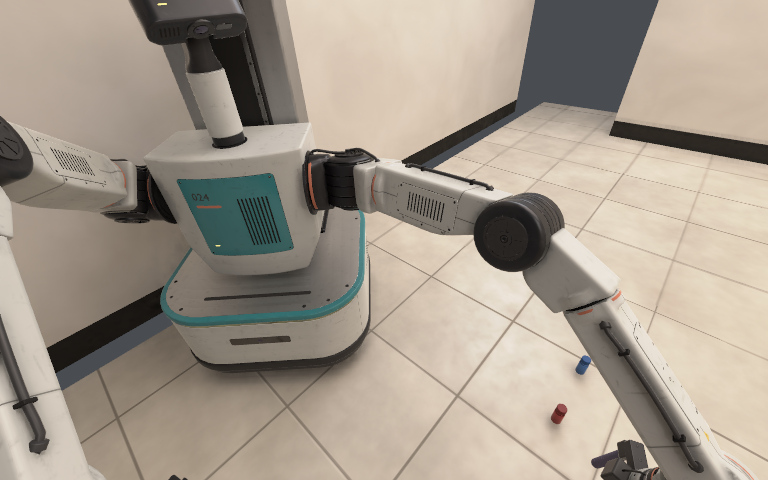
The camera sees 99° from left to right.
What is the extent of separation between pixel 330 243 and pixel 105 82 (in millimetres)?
649

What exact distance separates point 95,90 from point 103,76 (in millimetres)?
38

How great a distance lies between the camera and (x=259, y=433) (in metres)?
0.77

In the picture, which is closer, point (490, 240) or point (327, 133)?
point (490, 240)

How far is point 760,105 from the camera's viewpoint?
1.58 meters

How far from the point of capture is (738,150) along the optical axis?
1.70m

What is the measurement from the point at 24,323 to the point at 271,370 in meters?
0.61

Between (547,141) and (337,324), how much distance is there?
6.124 feet

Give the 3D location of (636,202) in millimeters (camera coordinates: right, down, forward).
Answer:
(1111, -165, 1450)

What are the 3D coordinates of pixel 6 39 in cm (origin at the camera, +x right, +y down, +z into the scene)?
(-74.2, -39.4, 64.8)

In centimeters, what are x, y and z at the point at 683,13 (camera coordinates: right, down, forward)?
(146.1, -110.5, 160.8)

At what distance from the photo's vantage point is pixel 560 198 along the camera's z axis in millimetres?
1510

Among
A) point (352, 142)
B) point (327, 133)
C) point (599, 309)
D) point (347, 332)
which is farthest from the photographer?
point (352, 142)

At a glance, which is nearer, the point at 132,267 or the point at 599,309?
the point at 599,309

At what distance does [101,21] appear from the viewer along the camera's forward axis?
0.73 metres

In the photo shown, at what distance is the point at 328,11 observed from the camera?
1112 mm

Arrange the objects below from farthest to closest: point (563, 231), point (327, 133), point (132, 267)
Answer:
point (327, 133), point (132, 267), point (563, 231)

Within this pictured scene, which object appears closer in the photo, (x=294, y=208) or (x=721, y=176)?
(x=294, y=208)

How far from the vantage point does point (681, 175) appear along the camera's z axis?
63.55 inches

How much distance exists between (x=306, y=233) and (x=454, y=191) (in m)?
0.38

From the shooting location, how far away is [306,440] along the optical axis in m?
0.76

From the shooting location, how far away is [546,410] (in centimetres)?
77.9

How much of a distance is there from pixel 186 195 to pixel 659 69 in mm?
2318
